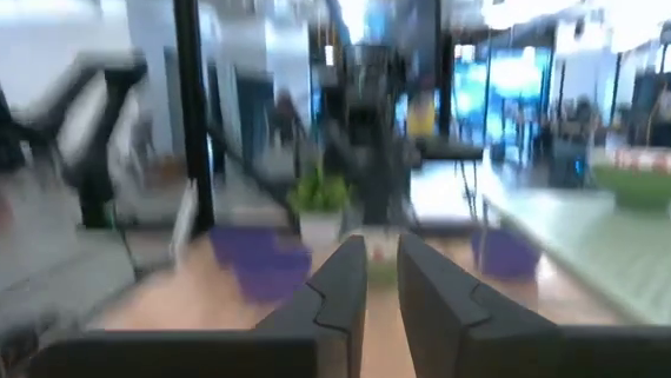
What's the straight distance from the surface at (x=232, y=4) over to the surface at (x=450, y=138)? (in feet)
11 ft.
From the camera's viewpoint, is the surface at (x=450, y=138) closer in than the surface at (x=532, y=85)?
Yep.
What is the distance between the camera and the surface at (x=232, y=4)? (in feet)
12 ft.
Which lies at a shorter distance from the camera: the surface at (x=605, y=134) or the surface at (x=496, y=201)?
The surface at (x=496, y=201).
Compute the depth of the surface at (x=66, y=27) in camera coordinates. (in feet)
11 ft.
